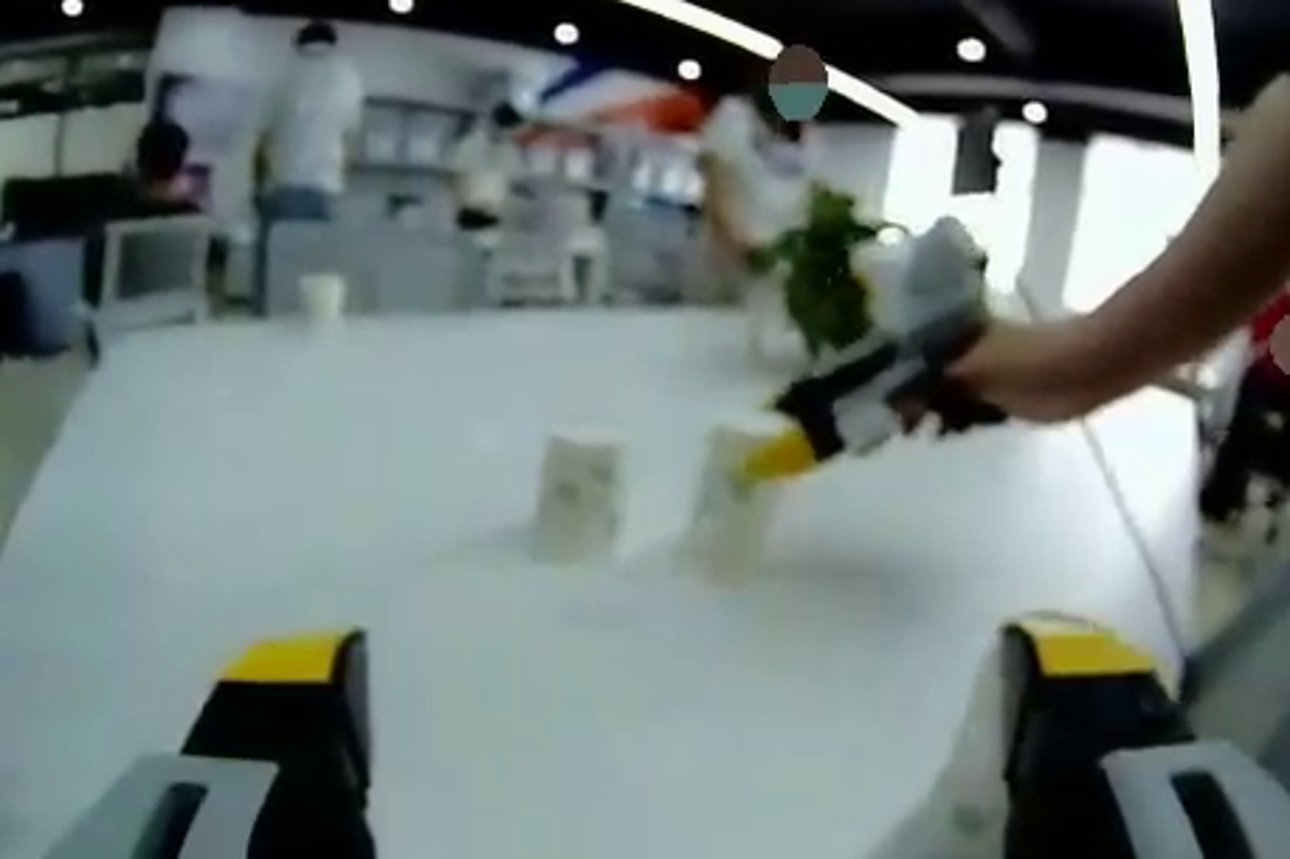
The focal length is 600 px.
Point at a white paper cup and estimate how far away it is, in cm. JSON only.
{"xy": [581, 505], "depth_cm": 37.8}
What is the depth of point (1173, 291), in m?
0.271
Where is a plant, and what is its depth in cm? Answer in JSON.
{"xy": [823, 294], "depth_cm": 88.1}
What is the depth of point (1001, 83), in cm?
387.4
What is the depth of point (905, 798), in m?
0.215
